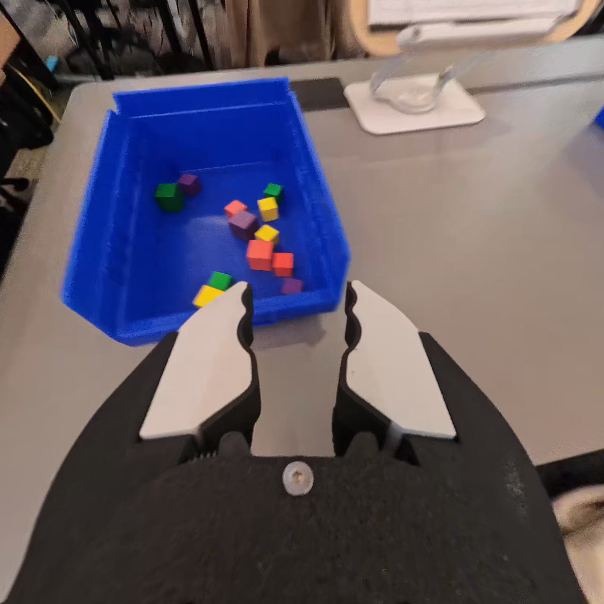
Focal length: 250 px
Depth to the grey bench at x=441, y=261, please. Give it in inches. around 12.5 inches
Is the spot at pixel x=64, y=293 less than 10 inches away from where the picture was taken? yes
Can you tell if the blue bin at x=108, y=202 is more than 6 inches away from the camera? yes
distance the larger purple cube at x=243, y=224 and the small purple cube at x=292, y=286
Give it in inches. around 4.0 inches
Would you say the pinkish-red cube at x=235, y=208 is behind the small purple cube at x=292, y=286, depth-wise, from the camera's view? yes
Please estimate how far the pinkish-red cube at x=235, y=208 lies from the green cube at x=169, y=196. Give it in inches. around 3.5 inches
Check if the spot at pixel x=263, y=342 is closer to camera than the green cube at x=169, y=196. yes
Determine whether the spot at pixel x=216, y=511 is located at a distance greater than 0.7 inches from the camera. yes
